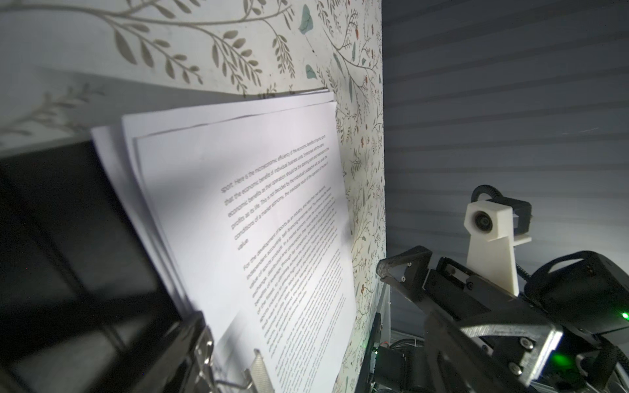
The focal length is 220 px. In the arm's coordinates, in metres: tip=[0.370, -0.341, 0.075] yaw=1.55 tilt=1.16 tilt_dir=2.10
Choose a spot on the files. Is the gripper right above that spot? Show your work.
Files: pixel (238, 210)
Going straight down, the gripper lands at: (222, 300)
Offset right in the image: about 0.009 m
Offset up in the image: about 0.044 m
Image right, in the arm's axes = (cos(yaw), sin(yaw)) = (cos(1.55), sin(1.55)) = (0.021, 1.000)
Image up, in the arm's axes = (-sin(yaw), cos(yaw)) = (-1.000, 0.021)
Move = offset right * image right + offset up * image up = 0.009 * (0.021, 1.000) + 0.044 * (-1.000, 0.021) = (-0.044, 0.010) m
New position = tip + move = (0.370, -0.341) + (-0.044, 0.010) = (0.326, -0.331) m
Distance to move = sqrt((-0.044)^2 + 0.010^2) = 0.045 m
Lined up (within 0.02 m)? 0.045 >= 0.02, so no
